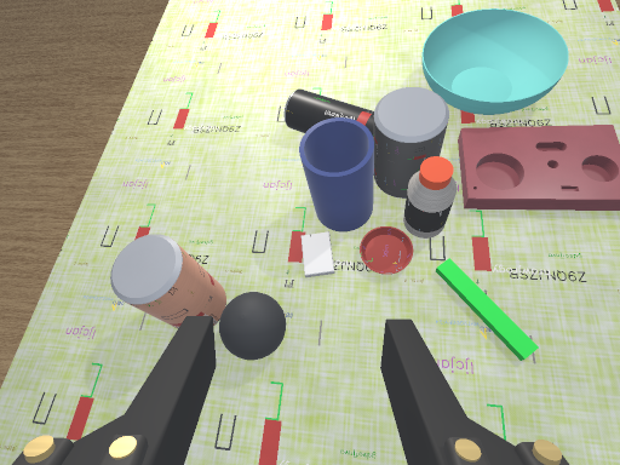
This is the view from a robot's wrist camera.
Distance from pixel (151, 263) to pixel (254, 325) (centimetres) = 10.7 cm
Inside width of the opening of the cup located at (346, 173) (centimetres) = 6.3 cm
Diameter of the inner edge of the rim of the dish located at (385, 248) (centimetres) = 5.5 cm
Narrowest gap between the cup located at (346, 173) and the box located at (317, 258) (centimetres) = 0.6 cm
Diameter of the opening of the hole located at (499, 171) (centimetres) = 5.1 cm
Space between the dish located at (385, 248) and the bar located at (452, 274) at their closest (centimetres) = 2.7 cm
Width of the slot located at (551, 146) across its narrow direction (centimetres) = 1.3 cm
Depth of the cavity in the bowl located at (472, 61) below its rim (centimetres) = 5.5 cm
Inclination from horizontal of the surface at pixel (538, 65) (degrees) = 44 degrees
